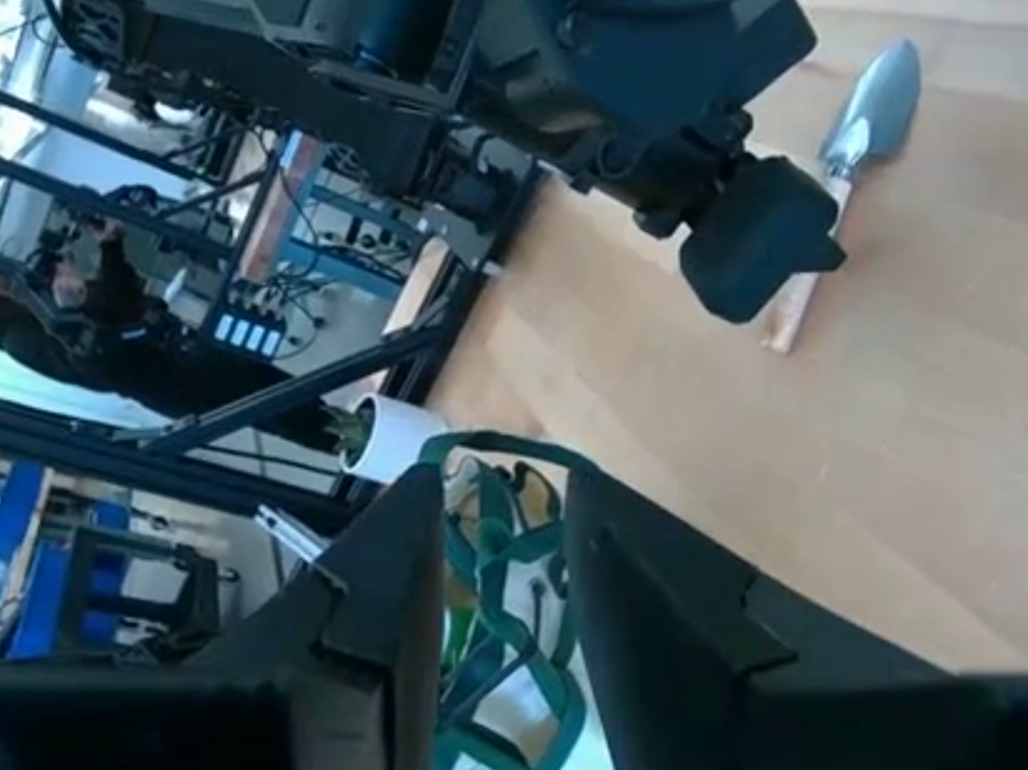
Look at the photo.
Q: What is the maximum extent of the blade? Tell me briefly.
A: Best guess, 0.070 meters.
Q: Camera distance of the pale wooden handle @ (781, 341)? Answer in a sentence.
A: The depth is 0.419 meters.
